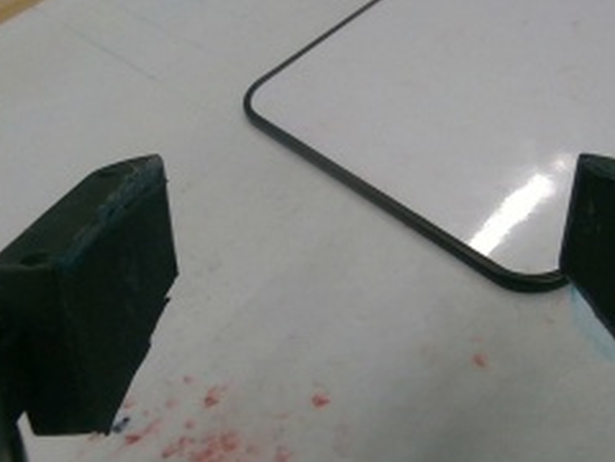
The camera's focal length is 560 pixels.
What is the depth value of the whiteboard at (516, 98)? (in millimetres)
209
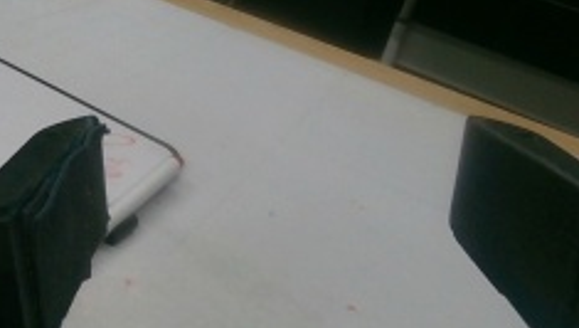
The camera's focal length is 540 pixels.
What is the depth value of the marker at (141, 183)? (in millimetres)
285
